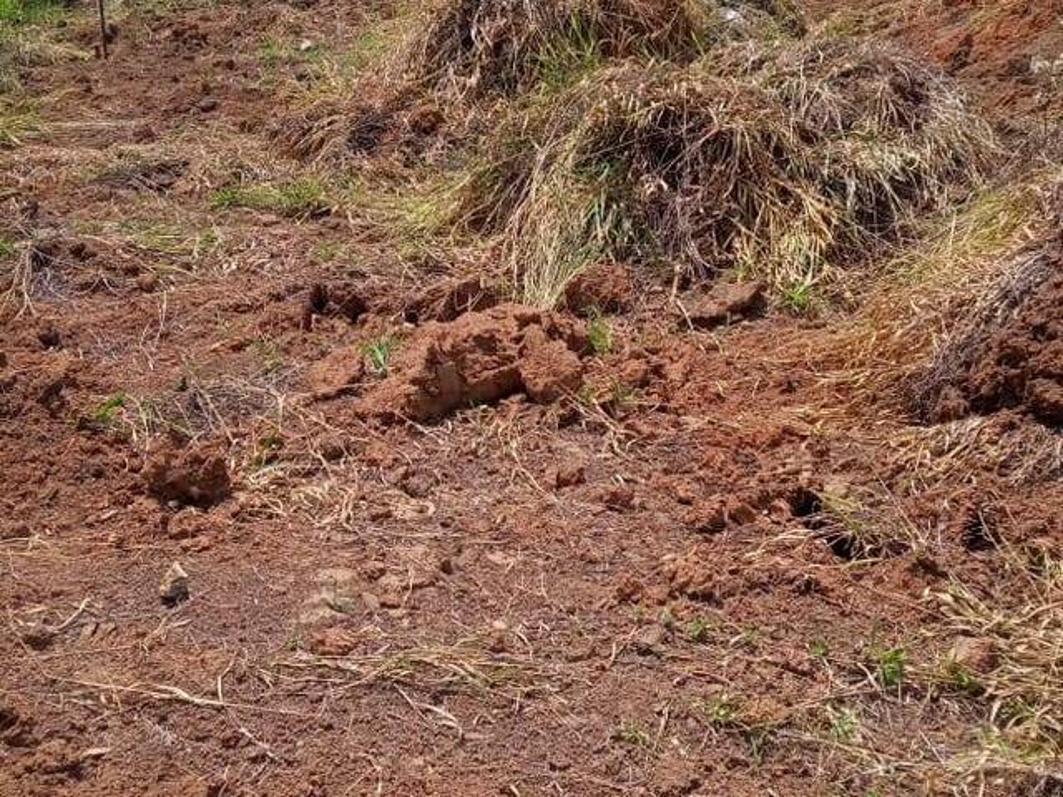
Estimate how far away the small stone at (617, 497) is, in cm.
374.2
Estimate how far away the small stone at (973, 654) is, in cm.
310.0
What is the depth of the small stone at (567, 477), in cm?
385.4
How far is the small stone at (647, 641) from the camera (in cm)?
318.2
